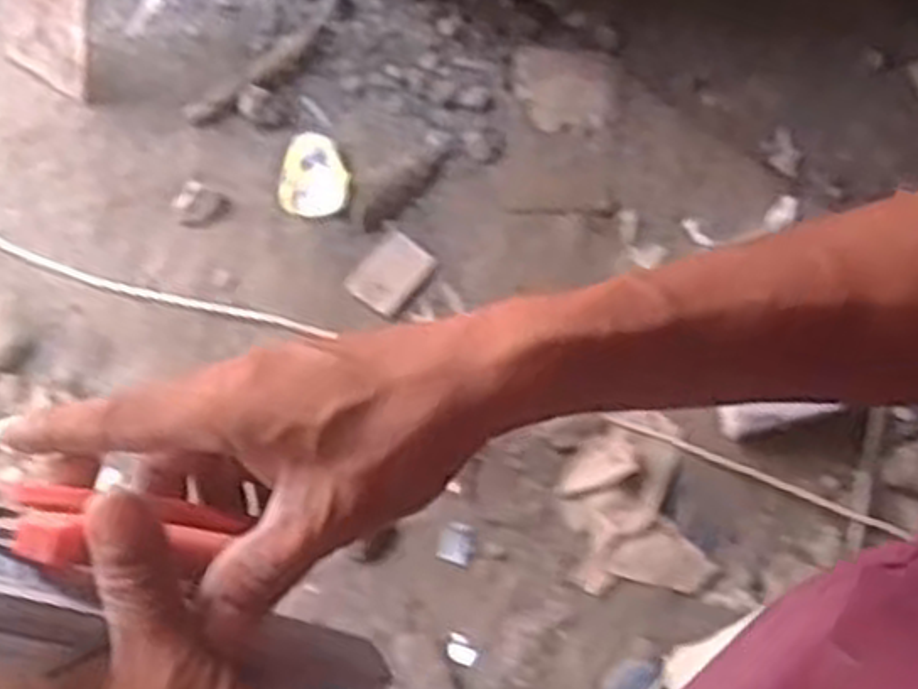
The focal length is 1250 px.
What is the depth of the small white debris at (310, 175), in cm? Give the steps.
Endpoints: (314, 131), (314, 219)
True size ≈ 10.1 cm
Size in the image = 219 − 131 = 88 px
Depth = focal length × true size ÷ size in the image = 1250 × 10.1 ÷ 88 = 143.5 cm
